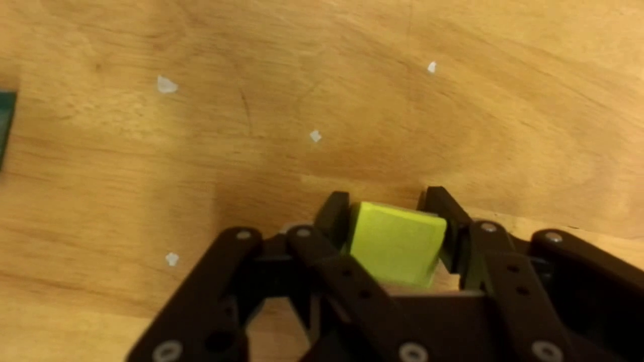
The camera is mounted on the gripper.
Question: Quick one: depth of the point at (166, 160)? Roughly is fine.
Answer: 154mm

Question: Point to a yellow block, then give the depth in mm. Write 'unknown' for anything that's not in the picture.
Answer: (397, 241), 145mm

